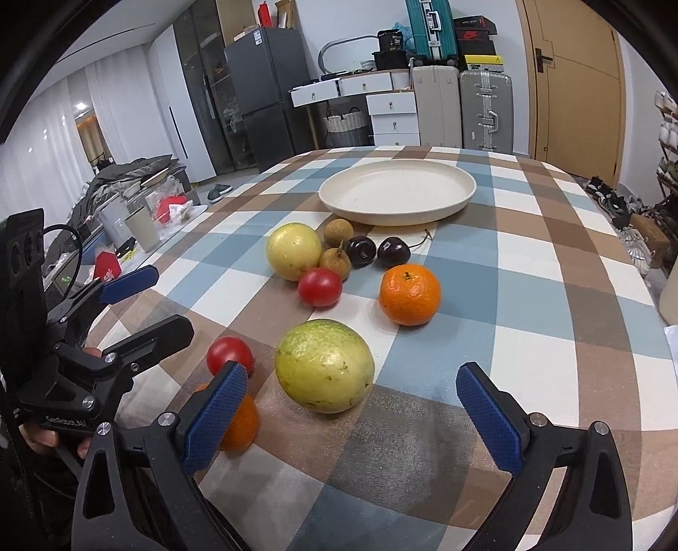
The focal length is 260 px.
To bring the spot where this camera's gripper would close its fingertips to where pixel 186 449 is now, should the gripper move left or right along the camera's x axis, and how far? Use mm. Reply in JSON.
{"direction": "left", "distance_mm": 51}

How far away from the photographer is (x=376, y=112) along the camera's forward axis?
1.741 metres

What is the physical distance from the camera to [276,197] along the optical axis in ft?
1.466

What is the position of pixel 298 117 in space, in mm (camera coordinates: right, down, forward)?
(-507, -1694, 2062)

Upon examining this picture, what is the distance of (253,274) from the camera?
10.96 inches

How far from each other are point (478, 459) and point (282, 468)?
0.117 metres

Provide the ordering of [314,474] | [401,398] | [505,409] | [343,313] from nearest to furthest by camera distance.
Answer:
[505,409] < [314,474] < [401,398] < [343,313]

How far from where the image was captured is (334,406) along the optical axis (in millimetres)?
128

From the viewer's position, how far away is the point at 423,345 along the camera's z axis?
180 mm

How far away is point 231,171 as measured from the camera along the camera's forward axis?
9.305ft

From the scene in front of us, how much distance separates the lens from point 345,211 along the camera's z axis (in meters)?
0.290

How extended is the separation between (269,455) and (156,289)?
11.90 inches

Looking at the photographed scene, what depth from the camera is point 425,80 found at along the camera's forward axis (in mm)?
1398

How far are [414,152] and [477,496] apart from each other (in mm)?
633

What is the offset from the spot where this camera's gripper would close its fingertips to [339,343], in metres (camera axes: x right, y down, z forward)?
(-0.007, -0.010, 0.003)

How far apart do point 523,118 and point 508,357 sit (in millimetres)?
2618

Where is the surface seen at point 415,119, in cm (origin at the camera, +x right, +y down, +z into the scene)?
(50.3, -135.5, 165.7)

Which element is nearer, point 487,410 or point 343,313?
point 487,410

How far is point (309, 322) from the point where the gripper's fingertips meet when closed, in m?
0.034

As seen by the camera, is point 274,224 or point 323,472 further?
point 274,224

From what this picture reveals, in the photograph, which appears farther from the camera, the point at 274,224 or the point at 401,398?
the point at 274,224

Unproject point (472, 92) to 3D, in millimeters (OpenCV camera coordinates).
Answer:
(858, -1419, 1281)

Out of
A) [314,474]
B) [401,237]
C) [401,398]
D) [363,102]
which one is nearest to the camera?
[314,474]

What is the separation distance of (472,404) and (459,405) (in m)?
0.060

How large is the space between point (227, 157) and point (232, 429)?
3516 millimetres

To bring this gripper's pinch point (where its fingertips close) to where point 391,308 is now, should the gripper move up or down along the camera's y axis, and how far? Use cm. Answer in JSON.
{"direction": "up", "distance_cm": 2.6}

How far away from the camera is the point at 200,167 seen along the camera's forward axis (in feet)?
9.713
